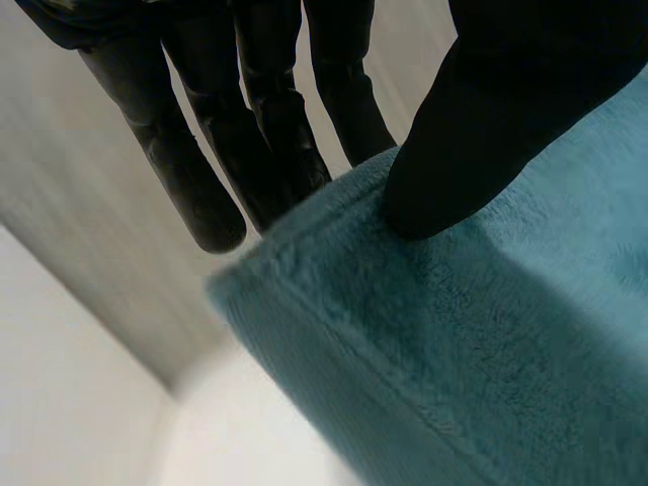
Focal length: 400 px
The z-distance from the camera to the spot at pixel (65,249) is 57 cm.
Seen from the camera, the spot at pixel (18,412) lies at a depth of 38 cm.
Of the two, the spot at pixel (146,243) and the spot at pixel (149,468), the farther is the spot at pixel (146,243).
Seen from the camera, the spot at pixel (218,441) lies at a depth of 43 cm.
